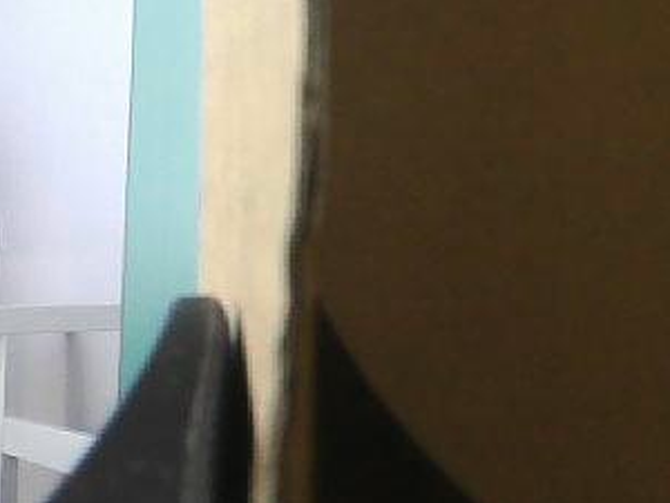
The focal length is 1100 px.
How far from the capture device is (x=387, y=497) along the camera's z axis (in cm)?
8.2

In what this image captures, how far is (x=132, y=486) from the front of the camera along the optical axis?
0.082 meters

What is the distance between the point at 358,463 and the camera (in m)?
0.086

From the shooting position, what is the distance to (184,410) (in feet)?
0.303
